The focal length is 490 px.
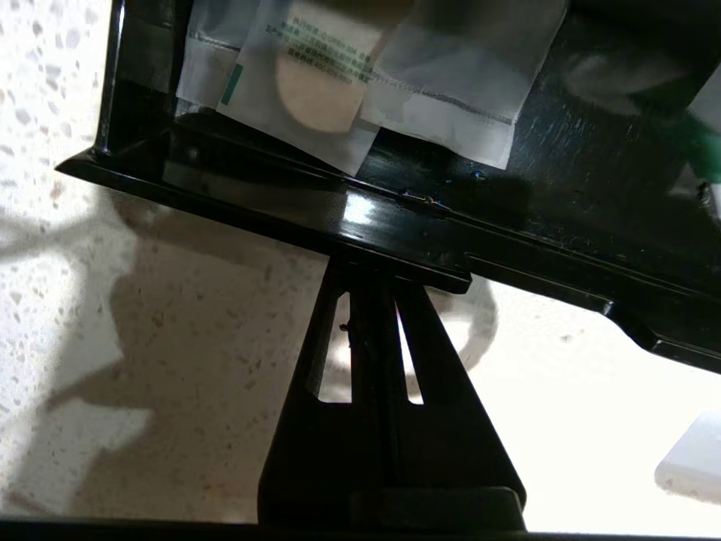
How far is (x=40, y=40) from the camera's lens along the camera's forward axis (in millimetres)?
131

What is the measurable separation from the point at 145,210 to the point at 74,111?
3.5 cm

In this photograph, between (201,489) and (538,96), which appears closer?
(538,96)

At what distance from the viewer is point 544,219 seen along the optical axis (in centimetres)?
15.0

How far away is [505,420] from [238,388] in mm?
105

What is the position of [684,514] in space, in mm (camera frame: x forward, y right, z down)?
(221, 142, 107)

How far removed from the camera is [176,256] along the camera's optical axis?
0.523 ft

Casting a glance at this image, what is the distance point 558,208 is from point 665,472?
13.9 centimetres

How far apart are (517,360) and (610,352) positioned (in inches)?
1.33

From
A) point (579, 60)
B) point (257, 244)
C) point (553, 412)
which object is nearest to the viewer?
point (579, 60)

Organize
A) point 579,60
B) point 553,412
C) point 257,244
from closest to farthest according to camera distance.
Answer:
1. point 579,60
2. point 257,244
3. point 553,412

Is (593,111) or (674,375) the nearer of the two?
(593,111)

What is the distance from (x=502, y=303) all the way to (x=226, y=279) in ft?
0.313

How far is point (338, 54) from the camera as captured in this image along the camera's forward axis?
11.4cm

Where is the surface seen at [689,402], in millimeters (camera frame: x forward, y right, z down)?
(196, 127, 51)

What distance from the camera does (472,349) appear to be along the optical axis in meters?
0.181

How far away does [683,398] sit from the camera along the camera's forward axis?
19.5 centimetres

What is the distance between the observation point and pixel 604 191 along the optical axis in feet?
0.484

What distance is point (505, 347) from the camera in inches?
7.12

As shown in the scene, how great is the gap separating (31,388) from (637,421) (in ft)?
0.780

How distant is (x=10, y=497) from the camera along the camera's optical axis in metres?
0.204

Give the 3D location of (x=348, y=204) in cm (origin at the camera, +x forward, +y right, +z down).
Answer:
(12.9, -0.3, -1.8)
